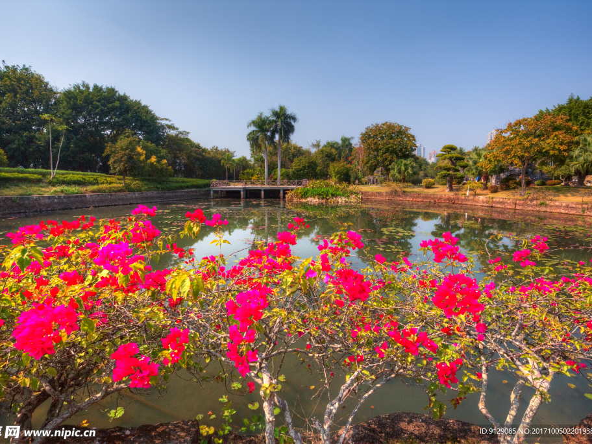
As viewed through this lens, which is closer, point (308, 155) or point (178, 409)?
point (178, 409)

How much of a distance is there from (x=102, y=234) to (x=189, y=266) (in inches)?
127

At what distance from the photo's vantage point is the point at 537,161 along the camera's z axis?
19.9 m

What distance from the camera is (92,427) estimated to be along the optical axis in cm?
218

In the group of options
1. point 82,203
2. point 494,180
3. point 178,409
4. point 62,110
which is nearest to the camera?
point 178,409

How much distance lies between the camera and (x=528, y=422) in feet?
5.85

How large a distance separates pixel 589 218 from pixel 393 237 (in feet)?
38.4

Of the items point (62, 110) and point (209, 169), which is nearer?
point (62, 110)

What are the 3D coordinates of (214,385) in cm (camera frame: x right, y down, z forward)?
(-83, 166, 282)

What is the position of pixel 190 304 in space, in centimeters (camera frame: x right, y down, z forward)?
(-74, 58, 196)

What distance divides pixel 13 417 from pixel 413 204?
2304 centimetres

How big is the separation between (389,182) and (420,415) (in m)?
29.2

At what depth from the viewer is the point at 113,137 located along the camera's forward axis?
31.3 meters

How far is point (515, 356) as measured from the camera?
1857mm

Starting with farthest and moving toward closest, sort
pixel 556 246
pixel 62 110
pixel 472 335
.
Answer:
pixel 62 110 → pixel 556 246 → pixel 472 335

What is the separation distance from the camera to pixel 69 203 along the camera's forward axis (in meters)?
16.6

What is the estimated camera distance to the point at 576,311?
232cm

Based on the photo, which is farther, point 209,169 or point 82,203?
point 209,169

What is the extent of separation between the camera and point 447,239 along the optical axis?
281 cm

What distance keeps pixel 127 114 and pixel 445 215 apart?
33853mm

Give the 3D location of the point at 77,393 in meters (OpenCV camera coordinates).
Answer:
(-1.98, 1.55, 2.50)

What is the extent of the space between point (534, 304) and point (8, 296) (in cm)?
348

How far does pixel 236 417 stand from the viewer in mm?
2454
